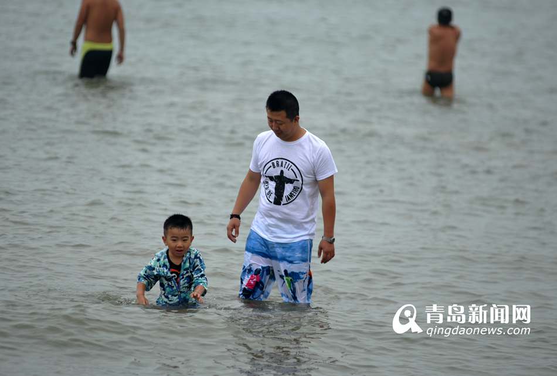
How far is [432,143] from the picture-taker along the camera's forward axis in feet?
84.5

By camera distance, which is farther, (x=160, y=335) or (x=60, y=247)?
(x=60, y=247)

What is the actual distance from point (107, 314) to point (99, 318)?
26 cm

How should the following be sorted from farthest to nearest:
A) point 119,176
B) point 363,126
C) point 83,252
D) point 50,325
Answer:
point 363,126, point 119,176, point 83,252, point 50,325

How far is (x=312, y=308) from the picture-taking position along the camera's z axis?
1259cm

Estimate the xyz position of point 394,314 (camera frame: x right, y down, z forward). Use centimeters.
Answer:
(92, 100, 1277)

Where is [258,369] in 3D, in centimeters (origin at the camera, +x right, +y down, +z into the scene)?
(-12, 113, 1005)

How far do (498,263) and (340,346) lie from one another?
15.7 feet

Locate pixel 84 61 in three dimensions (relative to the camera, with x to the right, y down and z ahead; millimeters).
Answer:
(-3383, -2194, 28234)

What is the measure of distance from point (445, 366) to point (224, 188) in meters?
9.00

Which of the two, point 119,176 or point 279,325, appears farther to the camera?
point 119,176

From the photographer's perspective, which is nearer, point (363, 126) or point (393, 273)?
point (393, 273)

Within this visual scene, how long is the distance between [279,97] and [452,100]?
74.5 feet

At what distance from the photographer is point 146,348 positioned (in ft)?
34.3

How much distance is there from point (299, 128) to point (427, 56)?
1380 inches

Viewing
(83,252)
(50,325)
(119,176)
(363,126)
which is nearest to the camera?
(50,325)

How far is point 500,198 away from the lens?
2050 cm

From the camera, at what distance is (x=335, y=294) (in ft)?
45.0

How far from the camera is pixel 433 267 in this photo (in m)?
15.3

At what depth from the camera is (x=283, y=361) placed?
34.1 feet

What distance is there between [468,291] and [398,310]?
4.20 feet

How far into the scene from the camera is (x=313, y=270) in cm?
1496

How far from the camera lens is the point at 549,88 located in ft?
124
